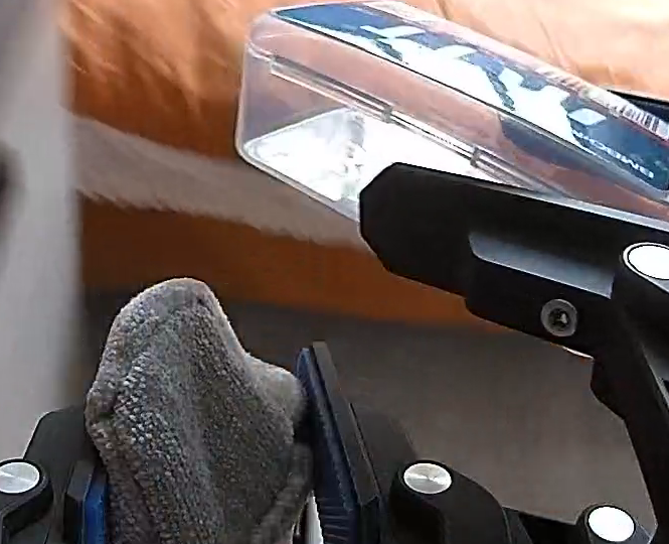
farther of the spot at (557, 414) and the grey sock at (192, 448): The spot at (557, 414).
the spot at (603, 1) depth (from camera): 103.3 cm.
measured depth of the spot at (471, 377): 110.9 cm.
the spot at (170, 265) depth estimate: 81.1 cm.
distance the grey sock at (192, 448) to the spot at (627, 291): 6.4 cm.
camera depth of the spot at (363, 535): 7.5 cm.
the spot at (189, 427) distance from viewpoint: 9.1 cm.
